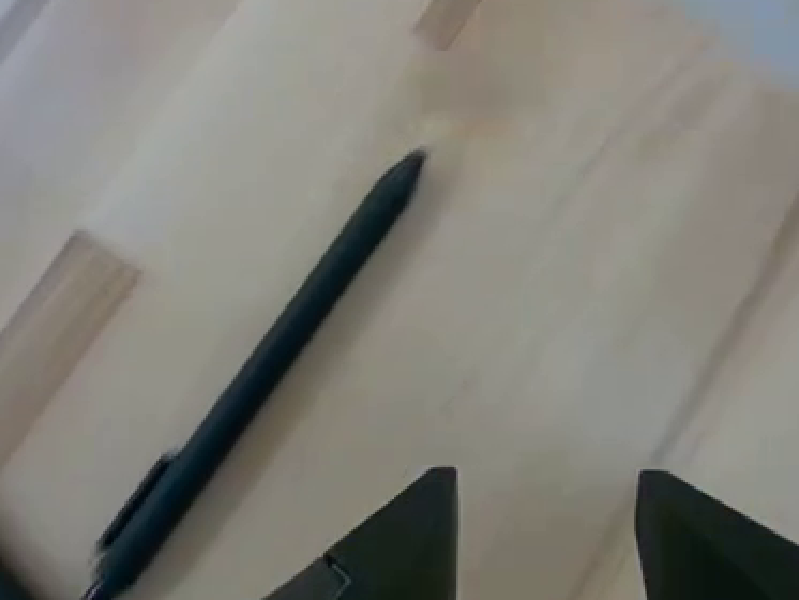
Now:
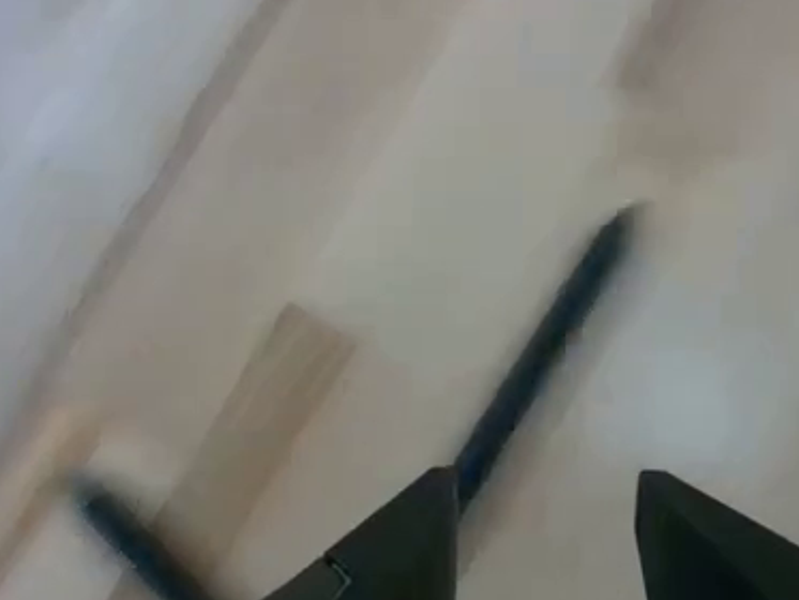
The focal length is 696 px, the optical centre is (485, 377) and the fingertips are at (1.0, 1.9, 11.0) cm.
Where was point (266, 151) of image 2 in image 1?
[68, 74]
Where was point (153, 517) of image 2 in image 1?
out of view
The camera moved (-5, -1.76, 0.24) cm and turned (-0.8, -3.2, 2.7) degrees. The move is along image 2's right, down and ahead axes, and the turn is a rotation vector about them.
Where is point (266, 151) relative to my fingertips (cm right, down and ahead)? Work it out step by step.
Match in image 1: (68, 74)
Lens distortion: small
Without the rotation = (68, 74) rotated by (0.8, 3.2, -2.7) degrees = (103, 91)
Shift in x = 103 - 266 = -163 px
Pixels from centre = 103 - 485 = -382 px
Depth = (focal length * move right - pixels from centre * move ahead) / shift = (696 * (-5) - (-382) * 0.24) / (-163) = (-3480 - (-91.68)) / (-163) = -3388.32 / (-163) = 20.8 cm
Right of the camera = (x - centre x) * depth / focal length = (266 - 485) * 20.8 / 696 = -6.5 cm
Down from the camera = (y - centre y) * depth / focal length = (151 - 377) * 20.8 / 696 = -6.8 cm
From the fingertips = (right, down, depth) - fingertips = (-6.5, -6.8, 20.8) - (1.0, 1.9, 11.0) = (-7.5, -8.7, 9.8) cm
Is that point where the fingertips would close? no
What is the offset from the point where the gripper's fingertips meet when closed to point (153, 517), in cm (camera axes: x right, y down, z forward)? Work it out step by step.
Match in image 1: out of view, so can't triangulate
Depth: about 19.4 cm
Right of the camera = (x - centre x) * depth / focal length = (153 - 485) * 19.4 / 696 = -9.3 cm
Down from the camera = (y - centre y) * depth / focal length = (517 - 377) * 19.4 / 696 = 3.9 cm
From the fingertips = (right, down, depth) - fingertips = (-9.3, 3.9, 19.4) - (1.0, 1.9, 11.0) = (-10.3, 2.0, 8.4) cm
Is that point where the fingertips would close? no
